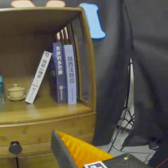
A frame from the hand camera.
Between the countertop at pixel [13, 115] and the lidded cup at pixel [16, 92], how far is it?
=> Approx. 202 mm
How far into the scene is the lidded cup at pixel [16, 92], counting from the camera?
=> Approx. 587 mm
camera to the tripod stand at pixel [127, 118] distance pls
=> Approx. 1445 mm
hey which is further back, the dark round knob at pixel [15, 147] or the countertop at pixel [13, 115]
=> The countertop
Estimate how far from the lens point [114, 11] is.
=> Approx. 1036 mm
